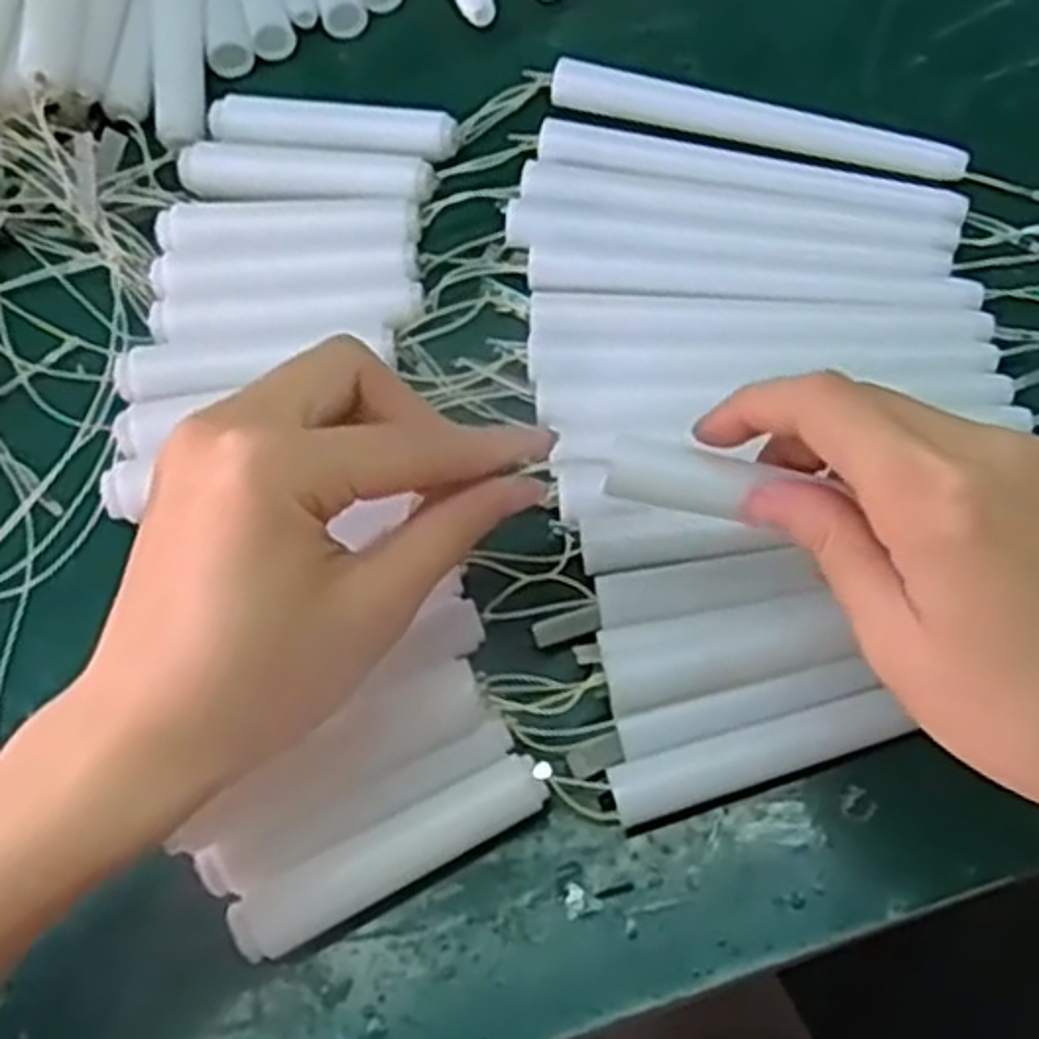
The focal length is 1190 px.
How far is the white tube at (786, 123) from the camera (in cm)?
42.8
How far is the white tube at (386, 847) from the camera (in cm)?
32.5
